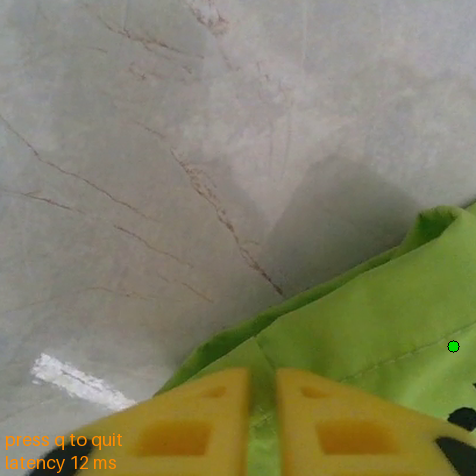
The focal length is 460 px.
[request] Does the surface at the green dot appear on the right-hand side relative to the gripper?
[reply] yes
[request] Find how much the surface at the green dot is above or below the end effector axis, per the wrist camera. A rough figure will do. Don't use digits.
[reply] one centimetre up
